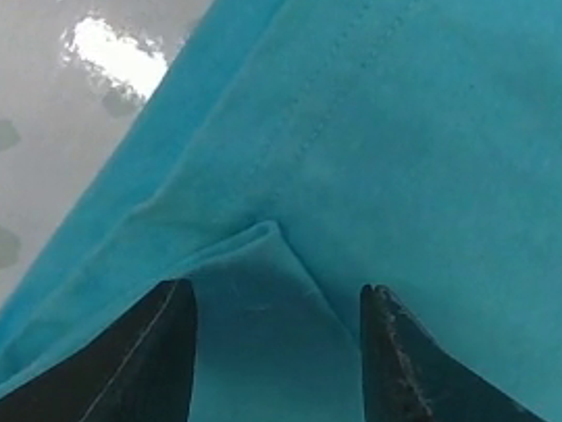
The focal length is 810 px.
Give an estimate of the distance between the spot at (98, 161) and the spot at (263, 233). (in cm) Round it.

4 centimetres

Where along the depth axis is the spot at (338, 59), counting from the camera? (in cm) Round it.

14 centimetres

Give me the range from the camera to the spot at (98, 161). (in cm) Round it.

16 centimetres

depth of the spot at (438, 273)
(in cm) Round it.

15 centimetres

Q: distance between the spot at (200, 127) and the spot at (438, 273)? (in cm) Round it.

5 centimetres

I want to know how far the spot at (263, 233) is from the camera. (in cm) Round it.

15 centimetres

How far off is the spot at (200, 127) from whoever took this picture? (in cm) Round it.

15 centimetres

